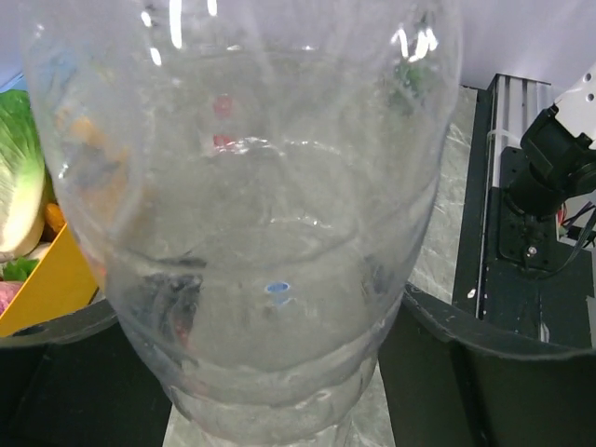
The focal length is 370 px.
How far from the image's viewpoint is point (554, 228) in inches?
18.35

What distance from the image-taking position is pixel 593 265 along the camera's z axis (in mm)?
446

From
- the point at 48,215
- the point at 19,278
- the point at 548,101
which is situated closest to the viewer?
the point at 19,278

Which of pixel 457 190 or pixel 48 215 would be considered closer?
pixel 48 215

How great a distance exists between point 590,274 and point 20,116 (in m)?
0.666

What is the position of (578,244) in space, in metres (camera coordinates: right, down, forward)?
(0.356, 0.023, 0.455)

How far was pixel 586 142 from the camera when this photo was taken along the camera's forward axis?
0.352 m

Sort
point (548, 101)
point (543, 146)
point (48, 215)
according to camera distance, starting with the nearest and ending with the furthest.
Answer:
point (48, 215)
point (543, 146)
point (548, 101)

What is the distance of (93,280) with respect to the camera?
402mm

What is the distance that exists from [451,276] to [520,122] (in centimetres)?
32.2

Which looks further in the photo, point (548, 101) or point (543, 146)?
point (548, 101)

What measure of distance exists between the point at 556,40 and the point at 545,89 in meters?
0.081

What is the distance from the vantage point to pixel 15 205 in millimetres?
334

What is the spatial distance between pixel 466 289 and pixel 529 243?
4.20 inches

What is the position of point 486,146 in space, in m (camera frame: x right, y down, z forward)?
(0.293, -0.122, 0.558)

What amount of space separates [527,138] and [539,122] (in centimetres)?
2.2

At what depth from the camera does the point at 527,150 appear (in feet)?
1.359

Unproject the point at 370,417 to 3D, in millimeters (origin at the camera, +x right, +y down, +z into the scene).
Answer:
(72, 188, 355)

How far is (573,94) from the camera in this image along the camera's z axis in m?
0.354

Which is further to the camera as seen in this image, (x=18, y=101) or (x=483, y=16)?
(x=483, y=16)

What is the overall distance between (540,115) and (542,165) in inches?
2.10

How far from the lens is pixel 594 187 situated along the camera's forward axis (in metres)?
0.386

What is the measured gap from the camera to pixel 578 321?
407 mm
